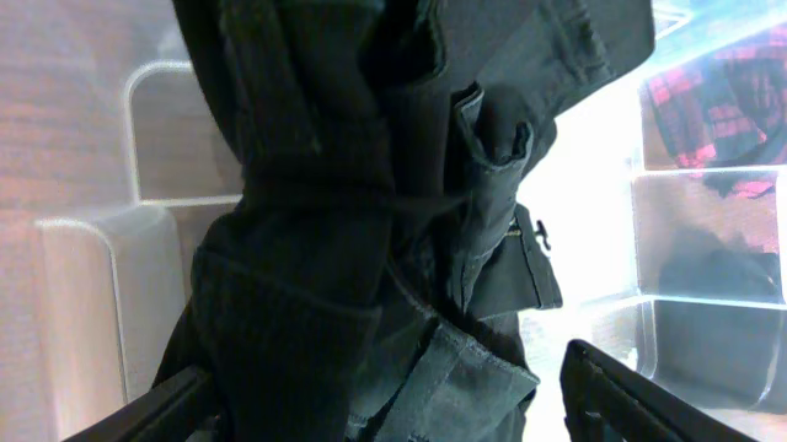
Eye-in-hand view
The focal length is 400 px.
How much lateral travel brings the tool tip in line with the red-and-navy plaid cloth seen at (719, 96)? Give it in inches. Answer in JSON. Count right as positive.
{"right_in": 10.0}
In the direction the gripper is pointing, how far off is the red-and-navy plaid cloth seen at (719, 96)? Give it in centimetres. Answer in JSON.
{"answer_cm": 25.3}
